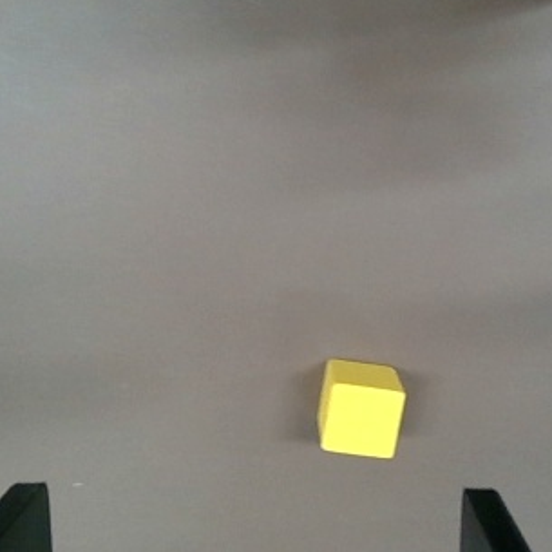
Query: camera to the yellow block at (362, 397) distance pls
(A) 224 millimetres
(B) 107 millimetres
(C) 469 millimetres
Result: (C) 469 millimetres
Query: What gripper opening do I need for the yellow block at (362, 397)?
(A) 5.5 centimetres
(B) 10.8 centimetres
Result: (A) 5.5 centimetres
